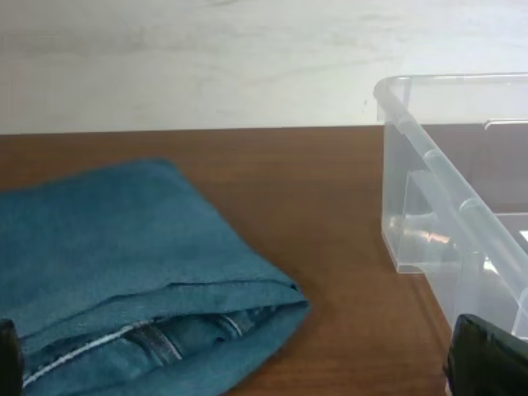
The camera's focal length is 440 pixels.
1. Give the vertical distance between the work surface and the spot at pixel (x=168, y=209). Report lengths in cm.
5.2 centimetres
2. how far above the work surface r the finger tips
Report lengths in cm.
17.3 centimetres
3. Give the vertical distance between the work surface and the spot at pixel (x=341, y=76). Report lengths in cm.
7.1 centimetres
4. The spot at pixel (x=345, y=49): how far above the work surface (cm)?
10.7 centimetres
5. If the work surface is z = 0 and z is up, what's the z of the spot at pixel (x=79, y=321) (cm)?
6.2 centimetres
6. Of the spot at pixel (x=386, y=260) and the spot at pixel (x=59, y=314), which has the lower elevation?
the spot at pixel (x=386, y=260)
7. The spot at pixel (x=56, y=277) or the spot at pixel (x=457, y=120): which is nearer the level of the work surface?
the spot at pixel (x=56, y=277)
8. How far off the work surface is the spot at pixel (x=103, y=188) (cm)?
5.6 centimetres
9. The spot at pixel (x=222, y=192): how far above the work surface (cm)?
0.0 centimetres
